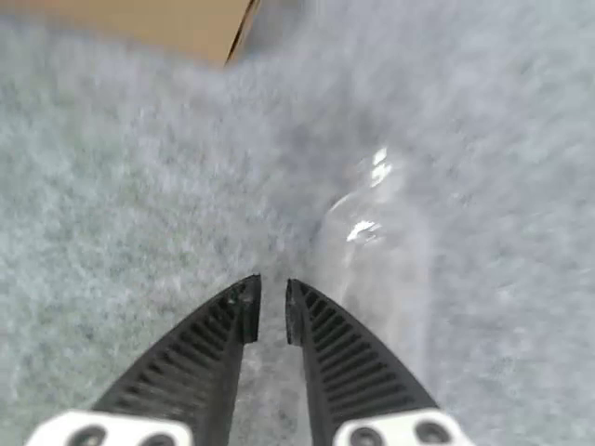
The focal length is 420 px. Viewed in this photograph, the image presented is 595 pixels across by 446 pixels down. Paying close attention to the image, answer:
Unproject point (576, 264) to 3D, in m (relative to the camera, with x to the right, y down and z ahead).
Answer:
(0.141, 0.021, 0.219)

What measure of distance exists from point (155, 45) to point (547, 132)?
19.5 cm

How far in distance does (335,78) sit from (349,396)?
0.446 ft

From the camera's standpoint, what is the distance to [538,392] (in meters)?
0.201

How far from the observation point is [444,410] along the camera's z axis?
0.596 feet

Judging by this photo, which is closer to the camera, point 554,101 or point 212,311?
point 212,311

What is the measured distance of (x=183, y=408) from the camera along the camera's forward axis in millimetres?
81

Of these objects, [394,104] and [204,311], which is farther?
[394,104]

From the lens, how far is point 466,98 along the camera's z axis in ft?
0.671

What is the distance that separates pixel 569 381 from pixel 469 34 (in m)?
0.180

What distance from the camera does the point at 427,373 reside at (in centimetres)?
18.1

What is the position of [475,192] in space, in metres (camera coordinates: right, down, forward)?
(0.081, -0.015, 0.201)

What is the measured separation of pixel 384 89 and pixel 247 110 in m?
0.064

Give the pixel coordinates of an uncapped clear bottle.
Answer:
[372, 252]

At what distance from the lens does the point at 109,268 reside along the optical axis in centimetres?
14.3

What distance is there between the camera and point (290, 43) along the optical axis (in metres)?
0.175

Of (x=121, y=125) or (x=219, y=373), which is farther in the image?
(x=121, y=125)

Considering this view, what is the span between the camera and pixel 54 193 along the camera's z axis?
139mm
